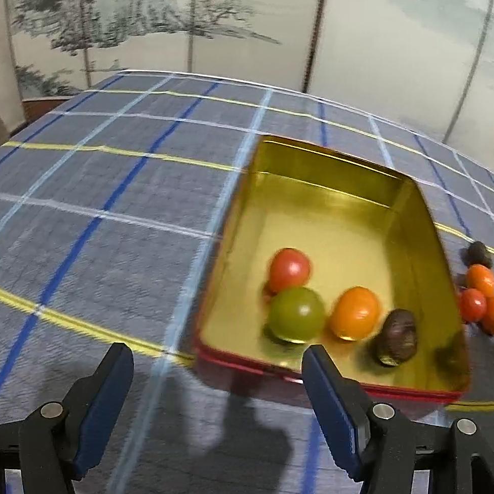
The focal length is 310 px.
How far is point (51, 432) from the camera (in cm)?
6.2
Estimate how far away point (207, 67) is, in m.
0.97
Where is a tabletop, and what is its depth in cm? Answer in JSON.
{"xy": [114, 228], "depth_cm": 25.9}
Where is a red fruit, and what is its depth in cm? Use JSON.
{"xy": [289, 268], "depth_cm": 20.7}
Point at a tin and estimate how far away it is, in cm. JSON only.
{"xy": [336, 168], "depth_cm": 29.5}
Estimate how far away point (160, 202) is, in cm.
28.5
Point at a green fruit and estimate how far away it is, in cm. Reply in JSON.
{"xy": [297, 314], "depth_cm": 18.1}
